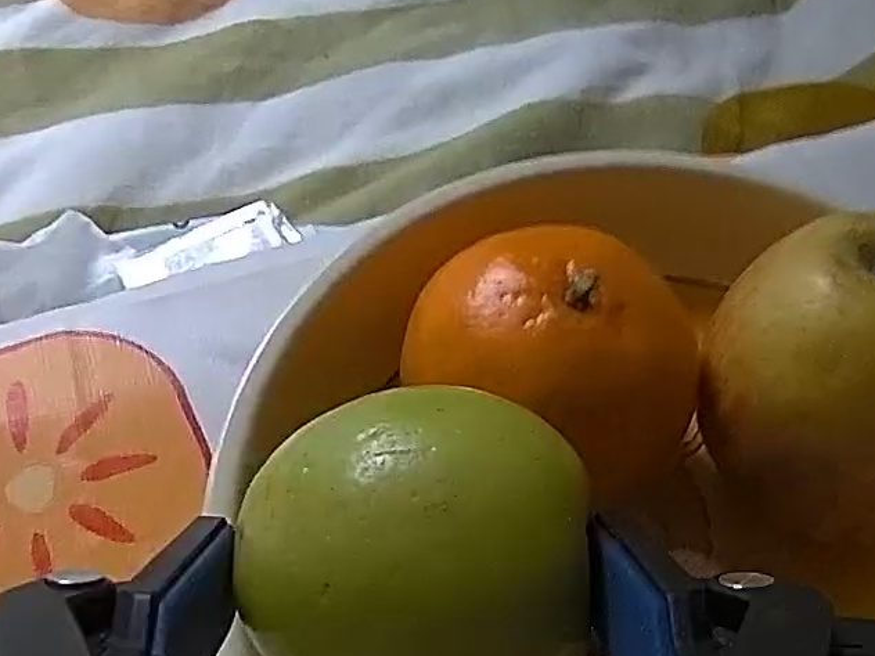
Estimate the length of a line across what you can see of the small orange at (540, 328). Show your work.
True size: about 5.9 cm
Edges: (440, 267), (689, 420)
Apparent size = sqrt((689 - 440)^2 + (420 - 267)^2) = 292 px
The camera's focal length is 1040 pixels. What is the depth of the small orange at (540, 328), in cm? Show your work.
Depth = focal length * true size / apparent size = 1040 * 5.9 / 292 = 21.0 cm
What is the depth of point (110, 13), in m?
0.610
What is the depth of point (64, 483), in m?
0.222
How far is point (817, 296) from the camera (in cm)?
19.1
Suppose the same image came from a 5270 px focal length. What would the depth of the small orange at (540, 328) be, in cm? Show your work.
Depth = focal length * true size / apparent size = 5270 * 5.9 / 292 = 106.5 cm
